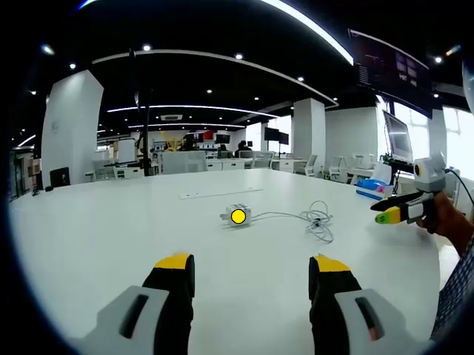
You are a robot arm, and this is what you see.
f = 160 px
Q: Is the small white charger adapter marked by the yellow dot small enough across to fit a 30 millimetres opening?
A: nope
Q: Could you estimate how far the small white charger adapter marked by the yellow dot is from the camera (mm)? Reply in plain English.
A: I'd say 281 millimetres.
